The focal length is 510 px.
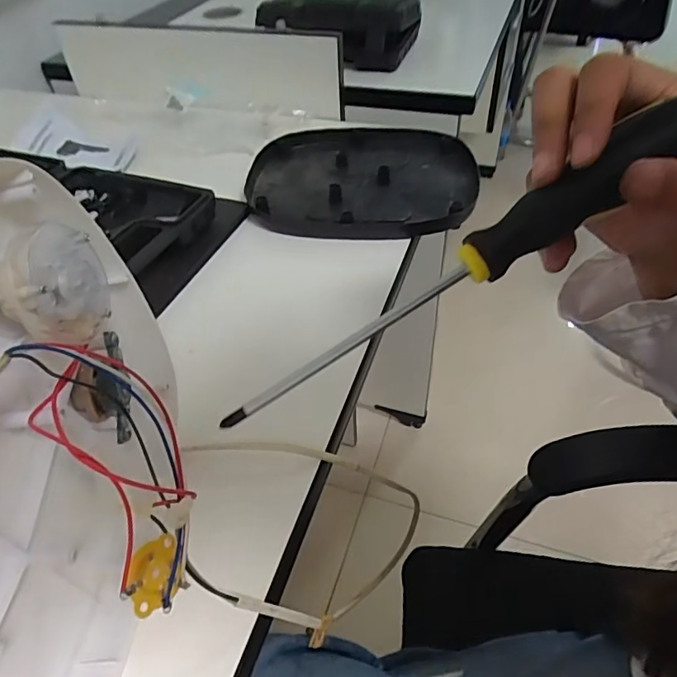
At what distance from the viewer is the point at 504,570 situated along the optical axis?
20.57 inches

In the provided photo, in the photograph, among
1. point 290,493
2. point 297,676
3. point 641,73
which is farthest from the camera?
point 297,676

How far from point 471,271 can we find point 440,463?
2.814 feet

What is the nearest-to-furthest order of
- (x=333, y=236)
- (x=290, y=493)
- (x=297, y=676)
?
(x=290, y=493) < (x=297, y=676) < (x=333, y=236)

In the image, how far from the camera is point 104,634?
24.1 centimetres

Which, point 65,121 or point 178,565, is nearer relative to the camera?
point 178,565

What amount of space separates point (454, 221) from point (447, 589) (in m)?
0.362

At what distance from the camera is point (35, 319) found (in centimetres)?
20.4

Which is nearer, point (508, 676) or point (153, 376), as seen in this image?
point (153, 376)

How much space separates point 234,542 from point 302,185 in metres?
0.371

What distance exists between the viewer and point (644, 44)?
5.473 feet

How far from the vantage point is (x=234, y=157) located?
1.936 ft

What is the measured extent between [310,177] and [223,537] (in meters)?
0.380

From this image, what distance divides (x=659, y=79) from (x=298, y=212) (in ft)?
1.082

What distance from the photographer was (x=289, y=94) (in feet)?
2.374

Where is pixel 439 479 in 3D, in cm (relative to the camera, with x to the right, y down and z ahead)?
(20.1, 28.0, 101.8)

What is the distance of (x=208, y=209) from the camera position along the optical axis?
447mm

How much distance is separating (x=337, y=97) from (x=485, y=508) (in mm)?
795

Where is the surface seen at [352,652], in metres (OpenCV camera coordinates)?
(0.010, 0.232, 0.378)

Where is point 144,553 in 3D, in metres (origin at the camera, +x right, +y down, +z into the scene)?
(-0.080, 0.089, 0.212)

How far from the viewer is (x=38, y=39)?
2.640ft

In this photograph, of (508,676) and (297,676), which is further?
(508,676)

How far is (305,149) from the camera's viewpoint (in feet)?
1.867
